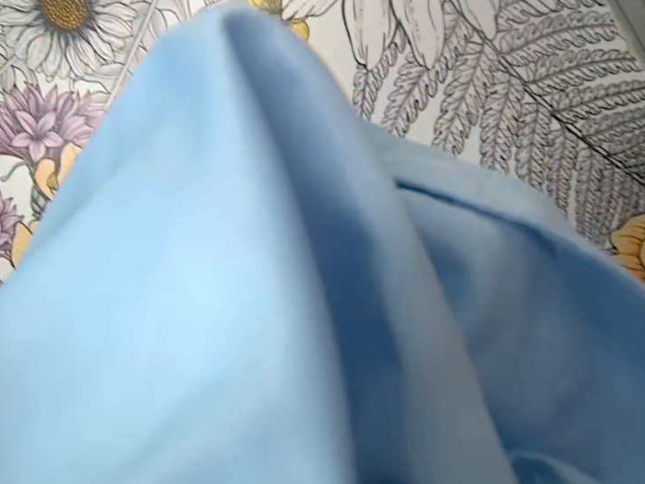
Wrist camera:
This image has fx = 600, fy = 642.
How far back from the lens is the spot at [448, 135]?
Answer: 0.562 meters
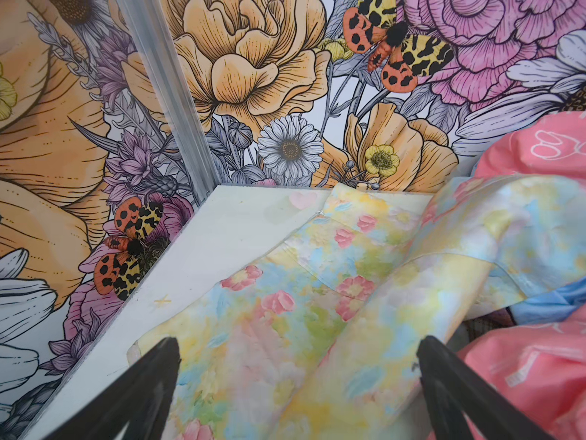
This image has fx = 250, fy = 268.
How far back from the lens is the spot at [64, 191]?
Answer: 0.302 meters
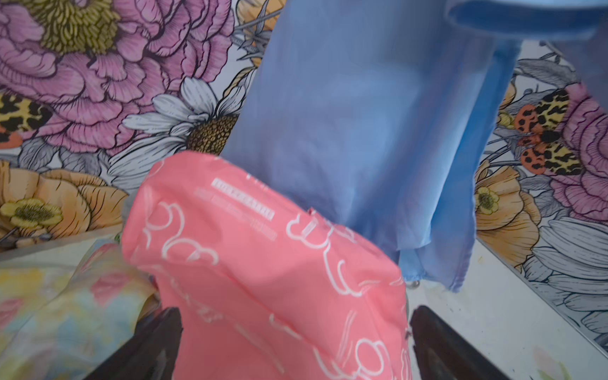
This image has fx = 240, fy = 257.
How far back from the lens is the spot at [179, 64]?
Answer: 0.322 meters
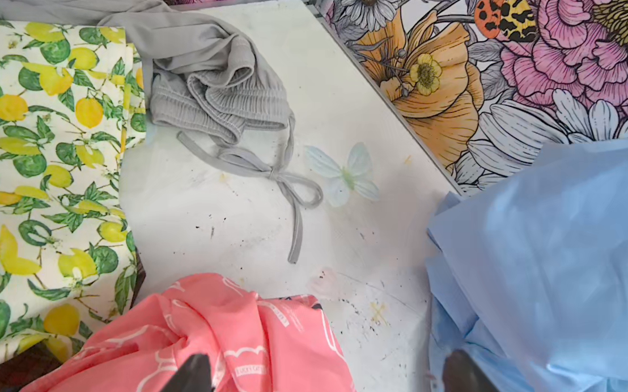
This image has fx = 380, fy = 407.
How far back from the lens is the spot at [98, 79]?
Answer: 0.332 meters
